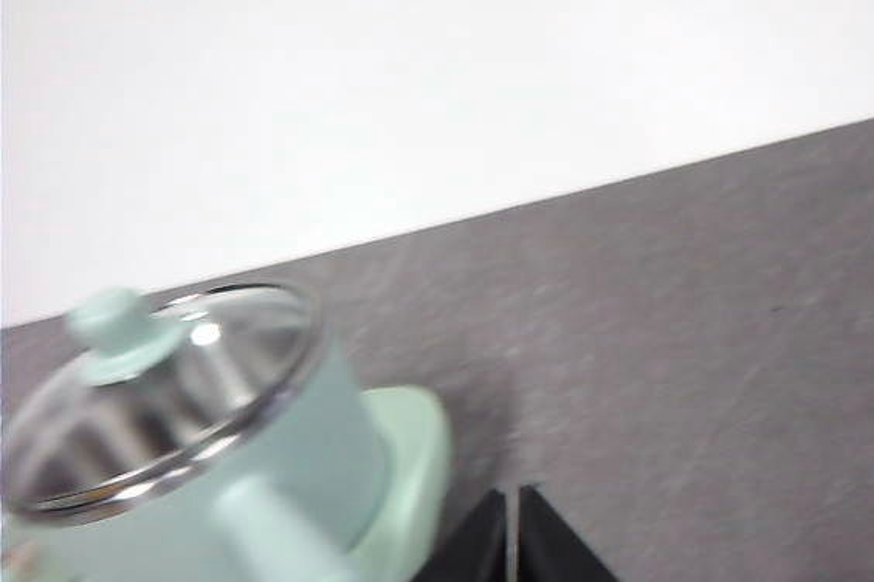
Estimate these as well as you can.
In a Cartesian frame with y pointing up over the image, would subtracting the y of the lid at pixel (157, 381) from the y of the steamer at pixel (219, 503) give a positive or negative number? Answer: negative
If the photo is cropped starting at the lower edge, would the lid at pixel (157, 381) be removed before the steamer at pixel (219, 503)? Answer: no
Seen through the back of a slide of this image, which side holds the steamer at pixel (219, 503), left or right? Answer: right
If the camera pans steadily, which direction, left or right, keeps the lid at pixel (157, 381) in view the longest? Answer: left
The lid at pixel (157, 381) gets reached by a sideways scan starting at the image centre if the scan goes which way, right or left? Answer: left
